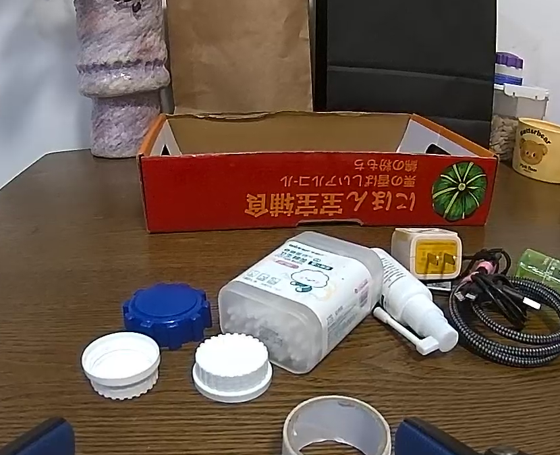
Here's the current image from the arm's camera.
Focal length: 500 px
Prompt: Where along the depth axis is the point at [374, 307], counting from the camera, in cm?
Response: Approx. 31.1 cm.

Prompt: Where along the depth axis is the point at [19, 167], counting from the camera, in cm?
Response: Approx. 79.4 cm.

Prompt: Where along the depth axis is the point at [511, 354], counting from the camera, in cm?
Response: Approx. 26.6 cm.

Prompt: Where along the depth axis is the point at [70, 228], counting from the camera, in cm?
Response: Approx. 44.8 cm.

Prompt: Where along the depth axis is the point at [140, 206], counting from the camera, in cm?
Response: Approx. 50.0 cm.

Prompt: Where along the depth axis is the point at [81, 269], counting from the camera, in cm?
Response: Approx. 37.0 cm.

